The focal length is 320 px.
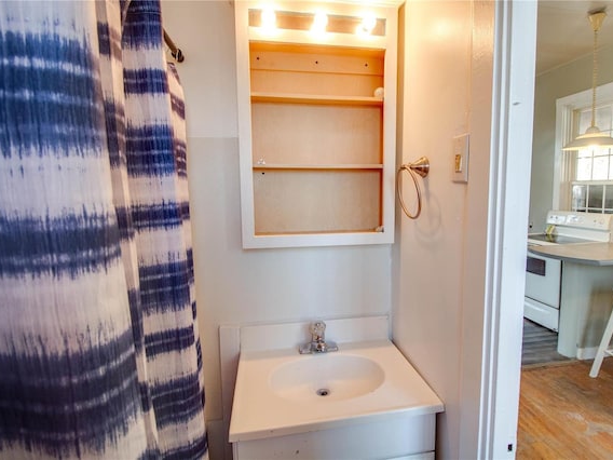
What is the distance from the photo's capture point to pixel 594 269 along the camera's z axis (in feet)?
7.82

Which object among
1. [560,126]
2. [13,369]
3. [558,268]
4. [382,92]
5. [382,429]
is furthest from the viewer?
[560,126]

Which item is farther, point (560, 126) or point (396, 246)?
point (560, 126)

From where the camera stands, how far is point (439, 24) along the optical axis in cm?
97

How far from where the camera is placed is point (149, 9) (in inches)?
29.9

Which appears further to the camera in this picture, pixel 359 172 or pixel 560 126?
pixel 560 126

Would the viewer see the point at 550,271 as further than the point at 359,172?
Yes

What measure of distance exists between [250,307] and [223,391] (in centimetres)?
37

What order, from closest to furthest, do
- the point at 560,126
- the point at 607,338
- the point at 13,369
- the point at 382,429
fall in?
the point at 13,369 < the point at 382,429 < the point at 607,338 < the point at 560,126

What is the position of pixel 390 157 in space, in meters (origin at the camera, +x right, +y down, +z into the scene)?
(0.34, -0.29, 1.29)

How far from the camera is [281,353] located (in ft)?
4.39

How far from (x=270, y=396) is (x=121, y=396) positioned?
2.27 feet

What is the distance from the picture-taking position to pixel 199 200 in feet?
4.28

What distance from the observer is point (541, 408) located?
1.93 m

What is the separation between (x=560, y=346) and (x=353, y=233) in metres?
2.39

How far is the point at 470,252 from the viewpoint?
2.69 ft

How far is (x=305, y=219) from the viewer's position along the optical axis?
1.41m

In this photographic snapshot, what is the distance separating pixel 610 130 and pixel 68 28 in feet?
12.9

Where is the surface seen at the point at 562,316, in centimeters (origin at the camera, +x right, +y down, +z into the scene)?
(206, 70, 252)

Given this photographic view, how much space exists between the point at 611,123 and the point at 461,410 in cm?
334

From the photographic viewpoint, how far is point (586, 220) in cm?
286

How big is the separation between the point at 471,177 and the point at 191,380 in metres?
0.91

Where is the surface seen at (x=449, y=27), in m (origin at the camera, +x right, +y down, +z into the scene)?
(0.41, -0.58, 0.91)
